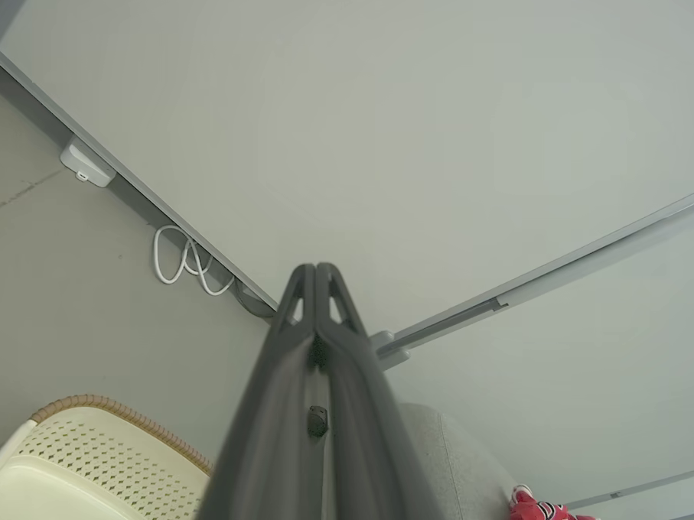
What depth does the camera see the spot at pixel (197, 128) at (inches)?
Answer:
24.6in.
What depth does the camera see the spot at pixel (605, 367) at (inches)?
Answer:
39.5in.
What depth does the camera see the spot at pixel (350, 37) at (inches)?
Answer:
21.6in.
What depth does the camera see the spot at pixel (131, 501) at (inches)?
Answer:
18.0in.
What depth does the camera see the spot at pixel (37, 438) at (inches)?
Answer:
14.9in.
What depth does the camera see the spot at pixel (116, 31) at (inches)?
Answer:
21.0in.
